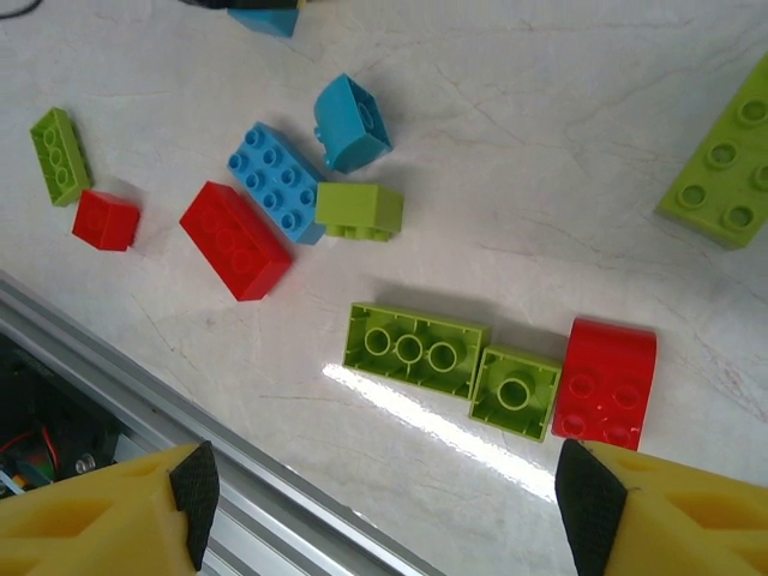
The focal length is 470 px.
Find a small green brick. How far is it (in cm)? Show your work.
Pixel: (353, 210)
Endpoints: (317, 207), (401, 214)
Size in the image = sqrt((401 - 317)^2 + (214 - 207)^2) = 84 px
True size ≈ 4.1 cm
Distance = focal length * true size / size in the image = 470 * 4.1 / 84 = 22.9 cm
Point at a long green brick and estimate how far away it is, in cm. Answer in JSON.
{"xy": [718, 195], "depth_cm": 16.6}
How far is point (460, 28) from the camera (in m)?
0.22
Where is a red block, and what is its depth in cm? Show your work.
Pixel: (238, 245)
Endpoints: (198, 195), (272, 287)
Size in the image = sqrt((272 - 198)^2 + (287 - 195)^2) = 118 px
True size ≈ 6.6 cm
Distance = focal length * true size / size in the image = 470 * 6.6 / 118 = 26.3 cm
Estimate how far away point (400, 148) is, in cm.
23.7
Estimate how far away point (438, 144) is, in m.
0.23
